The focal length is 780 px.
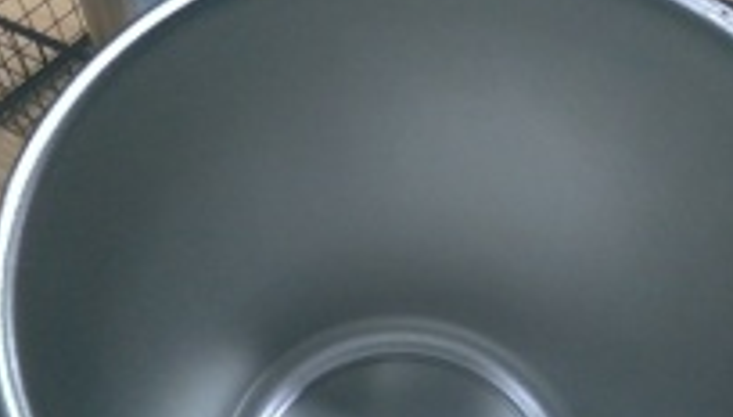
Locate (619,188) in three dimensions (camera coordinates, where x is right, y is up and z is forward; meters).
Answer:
(0.030, 0.002, 0.093)

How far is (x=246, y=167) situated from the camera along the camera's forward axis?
0.09 metres

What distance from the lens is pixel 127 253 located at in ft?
0.28

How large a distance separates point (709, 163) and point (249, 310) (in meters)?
0.06

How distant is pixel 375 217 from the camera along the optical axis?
104mm

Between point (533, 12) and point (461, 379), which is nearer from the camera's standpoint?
point (533, 12)

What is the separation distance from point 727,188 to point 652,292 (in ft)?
0.05

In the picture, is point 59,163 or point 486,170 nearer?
point 59,163

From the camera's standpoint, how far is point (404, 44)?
0.09 meters

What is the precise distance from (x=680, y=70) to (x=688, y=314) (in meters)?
0.03

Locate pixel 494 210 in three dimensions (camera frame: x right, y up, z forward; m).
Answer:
(0.016, 0.000, 0.101)

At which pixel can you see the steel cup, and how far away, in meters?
[447,314], 0.115 meters

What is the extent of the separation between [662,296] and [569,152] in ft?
0.07

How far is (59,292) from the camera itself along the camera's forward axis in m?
0.07

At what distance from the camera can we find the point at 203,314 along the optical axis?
0.10 m

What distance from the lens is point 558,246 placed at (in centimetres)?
10.0

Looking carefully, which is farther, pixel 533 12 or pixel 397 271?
pixel 397 271

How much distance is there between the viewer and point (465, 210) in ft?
0.34
